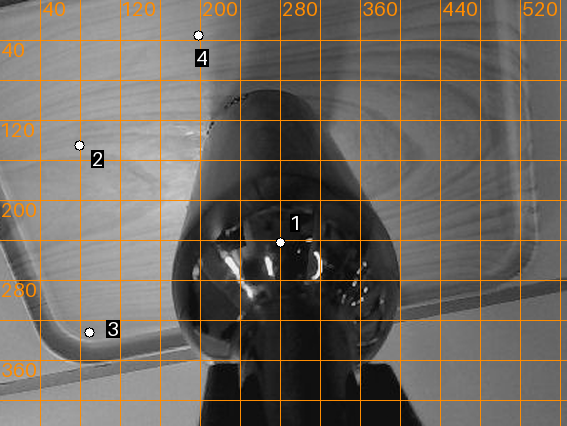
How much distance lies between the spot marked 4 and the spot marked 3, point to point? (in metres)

0.203 m.

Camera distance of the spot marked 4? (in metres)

0.331 m.

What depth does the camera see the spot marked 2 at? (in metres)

0.353 m.

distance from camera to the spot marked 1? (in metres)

0.193 m.

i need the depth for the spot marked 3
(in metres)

0.408 m.

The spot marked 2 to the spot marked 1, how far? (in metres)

0.202 m.

